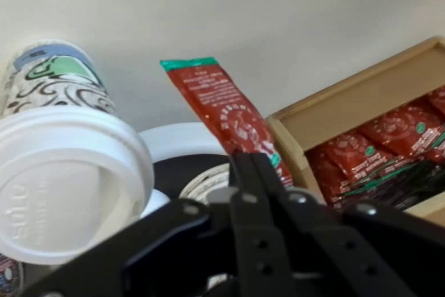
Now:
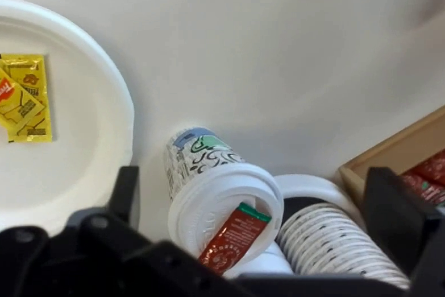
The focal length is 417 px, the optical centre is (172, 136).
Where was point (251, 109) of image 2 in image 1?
[146, 24]
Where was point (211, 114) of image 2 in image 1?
[84, 26]
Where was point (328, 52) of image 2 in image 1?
out of view
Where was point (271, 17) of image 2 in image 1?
out of view
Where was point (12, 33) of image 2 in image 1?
out of view
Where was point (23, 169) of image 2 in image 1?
out of view
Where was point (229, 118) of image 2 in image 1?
[113, 34]
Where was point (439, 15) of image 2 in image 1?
out of view
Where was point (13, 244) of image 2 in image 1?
on the gripper
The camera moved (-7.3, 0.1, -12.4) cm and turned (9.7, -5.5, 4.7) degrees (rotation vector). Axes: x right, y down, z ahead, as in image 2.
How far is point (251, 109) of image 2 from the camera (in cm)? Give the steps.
Same point in image 1: (146, 24)
Lens distortion: small
Corrected for the turn = (146, 24) rotated by (-9.7, 5.5, -4.7) degrees = (180, 98)
Parallax in x = 180 - 251 = -71 px
Pixels from centre = 180 - 172 = 8 px
Depth = (focal length * move right - pixels from centre * move ahead) / parallax = (417 * (-7.3) - 8 * (-12.4)) / (-71) = (-3044.1 - (-99.2)) / (-71) = -2944.9 / (-71) = 41.5 cm
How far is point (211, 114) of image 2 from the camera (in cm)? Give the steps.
Same point in image 1: (84, 26)
Lens distortion: small
Corrected for the turn = (84, 26) rotated by (-9.7, 5.5, -4.7) degrees = (122, 106)
Parallax in x = 122 - 211 = -89 px
Pixels from centre = 122 - 172 = -50 px
Depth = (focal length * move right - pixels from centre * move ahead) / parallax = (417 * (-7.3) - (-50) * (-12.4)) / (-89) = (-3044.1 - 620) / (-89) = -3664.1 / (-89) = 41.2 cm
